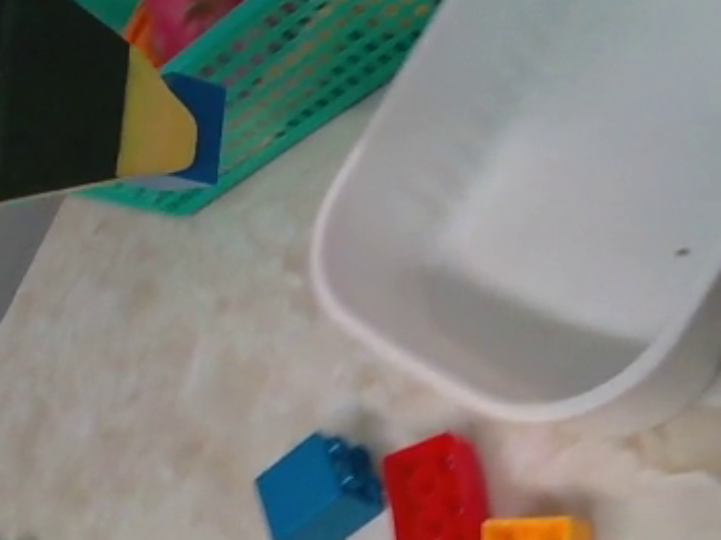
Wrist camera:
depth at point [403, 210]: 0.371 metres.
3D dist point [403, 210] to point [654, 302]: 0.122 metres.
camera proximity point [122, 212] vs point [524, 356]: Point [524, 356].
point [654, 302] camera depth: 0.297 metres.
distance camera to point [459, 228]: 0.372 metres.
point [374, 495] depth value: 0.328 metres.
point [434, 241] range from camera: 0.374 metres.
